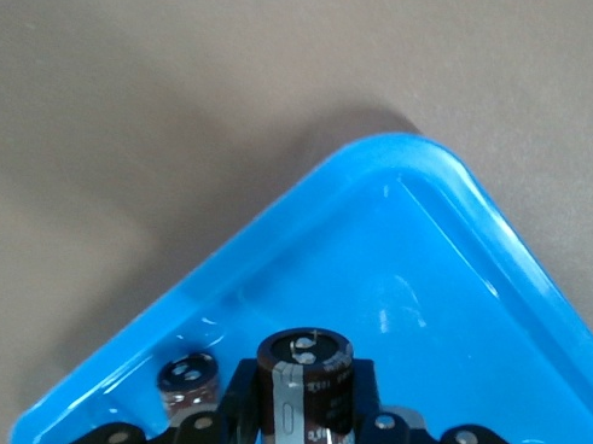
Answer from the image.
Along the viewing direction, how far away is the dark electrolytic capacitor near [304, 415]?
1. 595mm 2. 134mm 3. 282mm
2
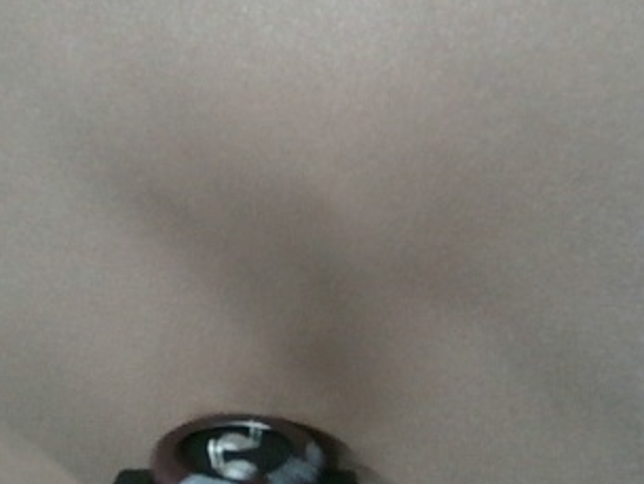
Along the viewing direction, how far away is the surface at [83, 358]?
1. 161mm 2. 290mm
1
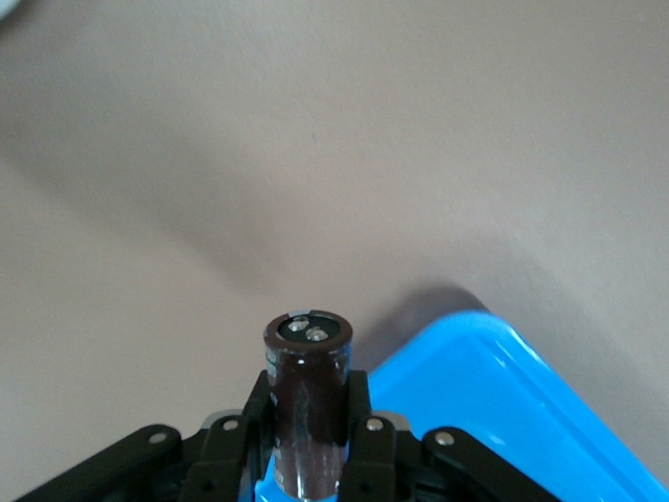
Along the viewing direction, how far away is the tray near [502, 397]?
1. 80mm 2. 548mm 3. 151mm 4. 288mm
4
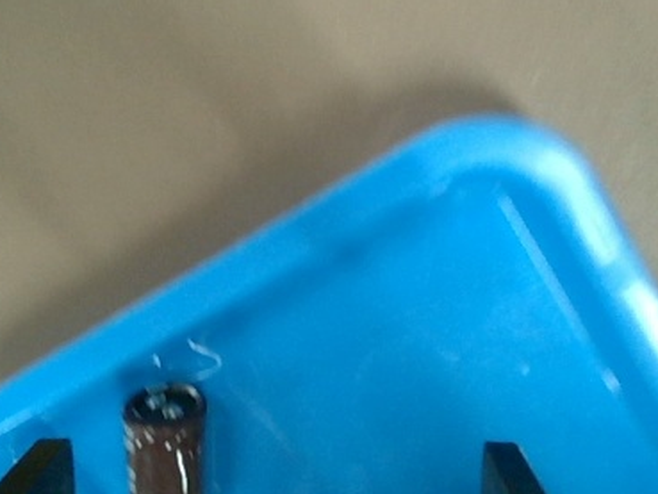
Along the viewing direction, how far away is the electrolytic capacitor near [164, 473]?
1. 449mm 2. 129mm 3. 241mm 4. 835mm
3
